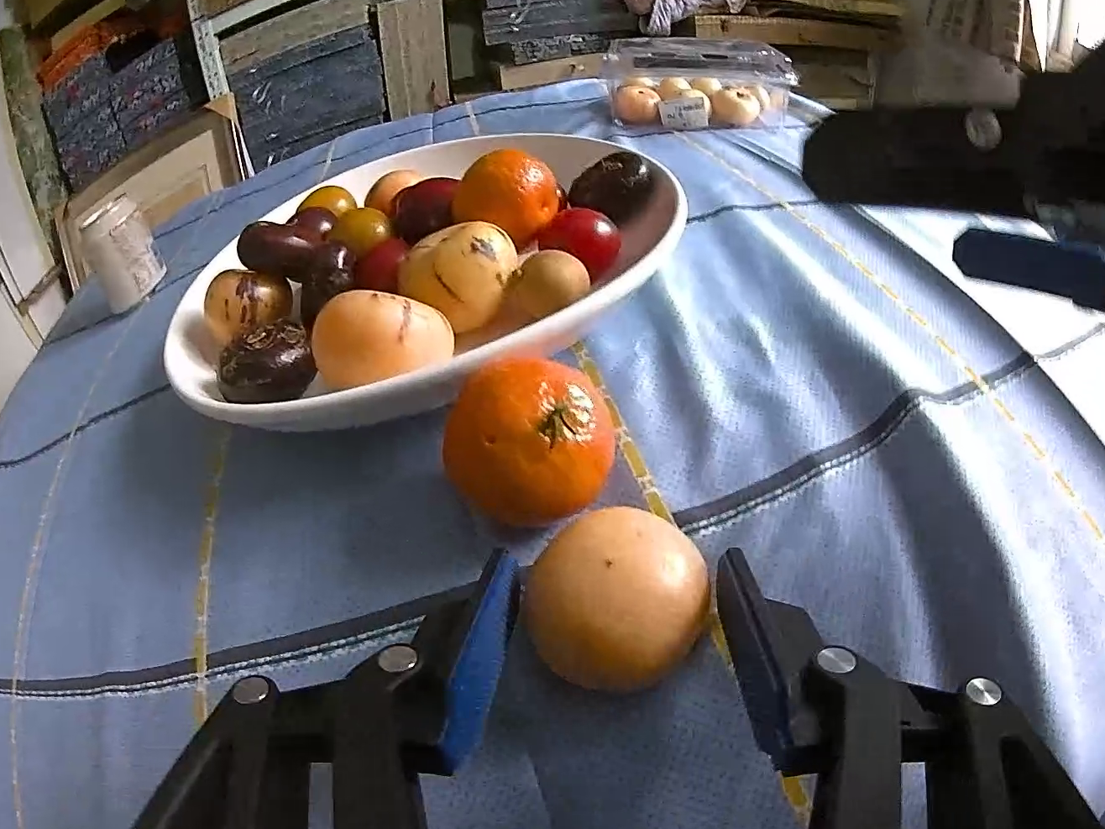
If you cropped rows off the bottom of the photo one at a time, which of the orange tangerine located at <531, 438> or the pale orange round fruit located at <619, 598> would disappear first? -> The pale orange round fruit.
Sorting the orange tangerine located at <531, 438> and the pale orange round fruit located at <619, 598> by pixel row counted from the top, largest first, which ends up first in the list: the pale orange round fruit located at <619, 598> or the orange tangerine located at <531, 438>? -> The pale orange round fruit.
